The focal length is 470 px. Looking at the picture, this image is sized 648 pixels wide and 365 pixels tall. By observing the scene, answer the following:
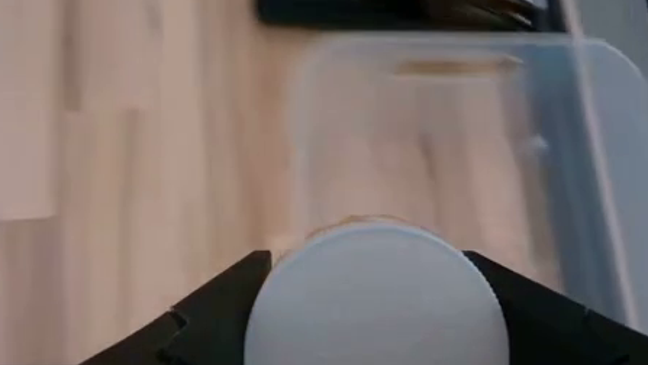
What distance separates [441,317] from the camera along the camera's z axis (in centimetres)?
7.9

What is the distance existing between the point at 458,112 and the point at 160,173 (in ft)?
0.52

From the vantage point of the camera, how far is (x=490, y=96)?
0.852ft

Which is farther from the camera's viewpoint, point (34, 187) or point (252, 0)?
point (252, 0)

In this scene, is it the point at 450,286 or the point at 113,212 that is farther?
the point at 113,212

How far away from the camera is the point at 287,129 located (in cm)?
24.1

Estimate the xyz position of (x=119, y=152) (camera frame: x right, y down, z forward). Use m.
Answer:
(-0.099, -0.014, 0.228)

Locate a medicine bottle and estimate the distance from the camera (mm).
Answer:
(374, 338), 79 mm

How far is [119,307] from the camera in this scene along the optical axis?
214mm

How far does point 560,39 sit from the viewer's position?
7.25 inches

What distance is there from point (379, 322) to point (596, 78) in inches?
6.37

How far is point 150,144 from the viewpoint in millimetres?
230

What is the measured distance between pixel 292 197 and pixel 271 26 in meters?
0.09

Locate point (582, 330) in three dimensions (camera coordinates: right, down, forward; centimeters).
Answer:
(3.7, 2.2, 6.7)

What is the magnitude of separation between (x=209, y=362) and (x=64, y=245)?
18.5 cm

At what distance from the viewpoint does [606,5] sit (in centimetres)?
120.7

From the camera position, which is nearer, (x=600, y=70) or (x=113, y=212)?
(x=600, y=70)

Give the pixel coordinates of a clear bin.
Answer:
(473, 171)

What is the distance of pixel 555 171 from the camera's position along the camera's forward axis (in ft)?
0.82
